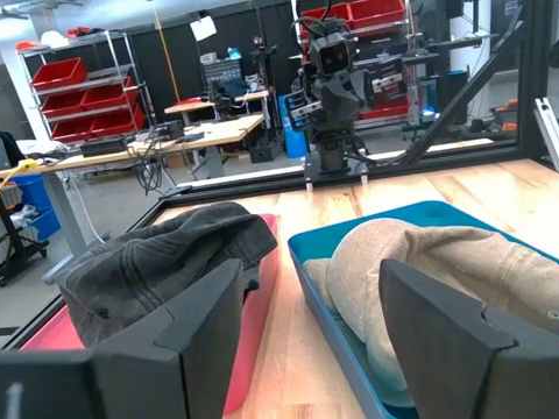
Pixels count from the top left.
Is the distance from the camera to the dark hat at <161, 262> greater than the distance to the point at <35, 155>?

nope

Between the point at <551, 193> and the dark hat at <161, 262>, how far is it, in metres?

Roughly 0.559 metres in a straight line.

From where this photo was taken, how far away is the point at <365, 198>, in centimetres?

It's 65.9 centimetres away.

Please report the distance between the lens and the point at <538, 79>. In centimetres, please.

Roughly 64.0 centimetres.

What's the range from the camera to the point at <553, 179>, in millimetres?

Depth: 592 millimetres.

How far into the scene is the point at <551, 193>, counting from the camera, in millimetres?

Estimated at 551 millimetres.

